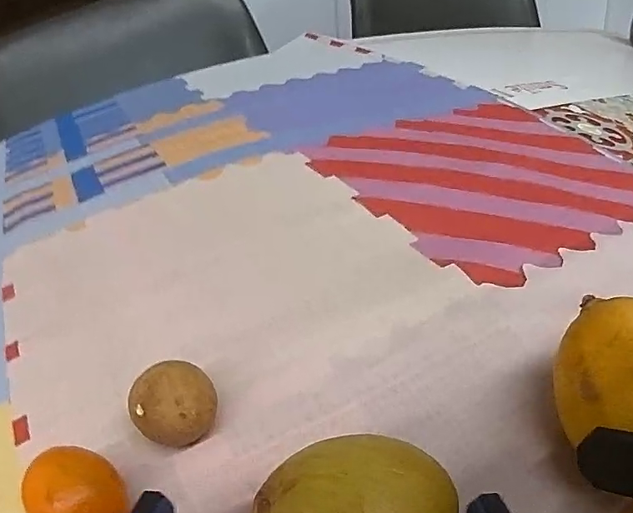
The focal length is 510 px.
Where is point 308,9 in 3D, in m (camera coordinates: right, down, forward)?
(-0.017, -0.578, 1.090)

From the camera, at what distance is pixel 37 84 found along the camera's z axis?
495 millimetres

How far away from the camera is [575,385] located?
13.0cm

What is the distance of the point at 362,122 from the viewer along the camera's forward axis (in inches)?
14.68

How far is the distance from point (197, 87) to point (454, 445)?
0.439 meters

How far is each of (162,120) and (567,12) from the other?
63.35 inches

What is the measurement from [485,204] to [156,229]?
0.586 feet

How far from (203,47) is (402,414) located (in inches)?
21.34

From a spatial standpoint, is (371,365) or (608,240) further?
(608,240)

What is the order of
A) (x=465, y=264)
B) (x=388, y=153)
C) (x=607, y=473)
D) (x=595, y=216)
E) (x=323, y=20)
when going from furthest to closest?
(x=323, y=20) → (x=388, y=153) → (x=595, y=216) → (x=465, y=264) → (x=607, y=473)

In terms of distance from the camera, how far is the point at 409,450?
0.106 m

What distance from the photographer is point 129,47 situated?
53.8 centimetres

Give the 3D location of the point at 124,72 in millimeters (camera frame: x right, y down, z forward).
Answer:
(-215, -222, 538)

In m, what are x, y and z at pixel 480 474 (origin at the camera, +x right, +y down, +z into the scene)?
(0.052, 0.066, 0.142)

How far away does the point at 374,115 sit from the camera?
1.257 feet

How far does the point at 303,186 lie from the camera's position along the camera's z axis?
0.294 m

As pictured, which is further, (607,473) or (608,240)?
(608,240)

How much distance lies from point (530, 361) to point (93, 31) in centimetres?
56.9

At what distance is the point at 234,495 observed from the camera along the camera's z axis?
0.466 feet

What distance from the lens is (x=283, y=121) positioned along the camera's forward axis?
38.6 cm

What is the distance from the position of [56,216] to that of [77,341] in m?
0.131

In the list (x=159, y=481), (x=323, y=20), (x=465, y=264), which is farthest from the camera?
(x=323, y=20)
